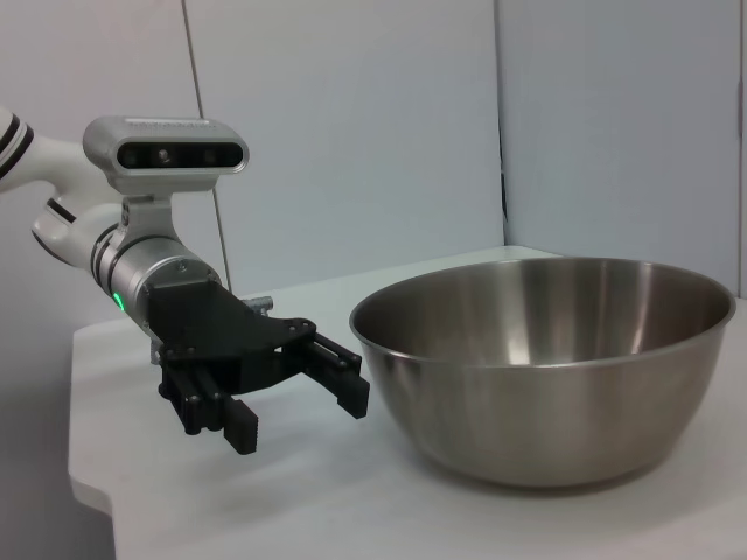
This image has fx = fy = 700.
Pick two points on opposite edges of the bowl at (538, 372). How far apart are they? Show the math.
Real span ≈ 18.5 cm
Edges: (371, 372), (712, 372)
Span in pixels = 712 - 371 = 341 px
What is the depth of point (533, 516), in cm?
37.0
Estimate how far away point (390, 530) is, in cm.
37.0
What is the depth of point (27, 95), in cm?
75.9
